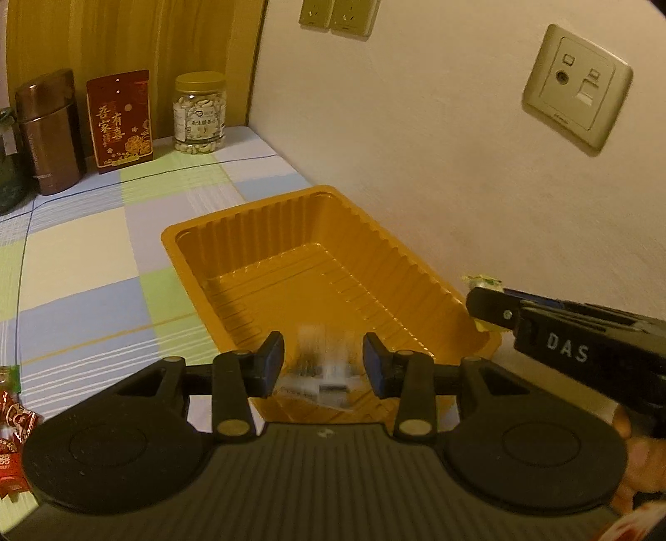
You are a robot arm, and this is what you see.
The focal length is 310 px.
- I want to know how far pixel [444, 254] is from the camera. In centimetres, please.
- 33.8 cm
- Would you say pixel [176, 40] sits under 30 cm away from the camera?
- no
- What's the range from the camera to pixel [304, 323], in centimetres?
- 30.7 cm
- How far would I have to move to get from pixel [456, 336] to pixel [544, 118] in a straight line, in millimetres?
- 224 mm
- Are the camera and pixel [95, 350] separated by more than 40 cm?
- no
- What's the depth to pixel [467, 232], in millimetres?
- 304 mm
